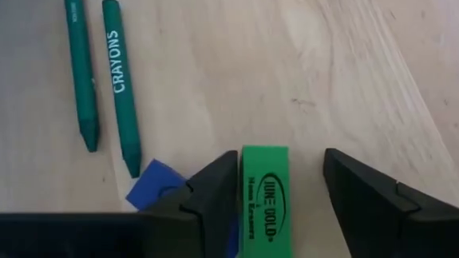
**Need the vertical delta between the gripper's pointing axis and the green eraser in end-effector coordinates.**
Move 0.7cm down.

